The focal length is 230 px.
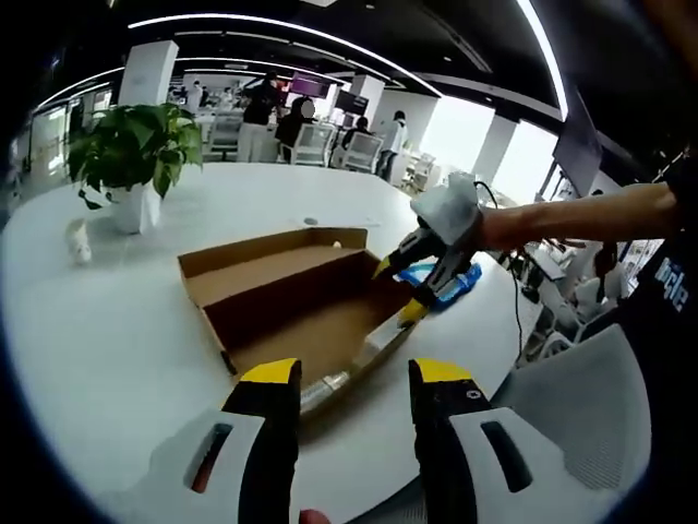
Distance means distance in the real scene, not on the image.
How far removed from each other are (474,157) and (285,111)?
4.05 metres

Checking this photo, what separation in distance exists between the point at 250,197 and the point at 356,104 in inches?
146.26

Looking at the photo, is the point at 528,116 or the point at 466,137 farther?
the point at 466,137

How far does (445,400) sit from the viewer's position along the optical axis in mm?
71

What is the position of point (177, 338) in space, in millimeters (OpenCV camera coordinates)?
(-255, 112, 238)

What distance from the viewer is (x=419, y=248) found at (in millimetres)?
322

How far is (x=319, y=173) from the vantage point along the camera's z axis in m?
1.05

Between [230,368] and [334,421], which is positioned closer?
[230,368]

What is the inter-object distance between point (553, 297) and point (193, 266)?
2436 millimetres

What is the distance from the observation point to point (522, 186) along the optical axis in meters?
3.67

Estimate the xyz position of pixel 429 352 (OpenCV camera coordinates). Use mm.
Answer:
(128, 164, 374)

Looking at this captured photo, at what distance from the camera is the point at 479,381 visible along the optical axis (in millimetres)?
337

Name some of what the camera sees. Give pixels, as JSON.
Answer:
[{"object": "potted green plant", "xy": [125, 147]}, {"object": "white round table", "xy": [98, 329]}]

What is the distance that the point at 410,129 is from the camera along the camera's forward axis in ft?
17.96

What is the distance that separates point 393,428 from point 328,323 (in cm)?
19.2

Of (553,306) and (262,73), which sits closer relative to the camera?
(553,306)

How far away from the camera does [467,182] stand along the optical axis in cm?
23.3

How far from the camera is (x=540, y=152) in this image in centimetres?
322.9
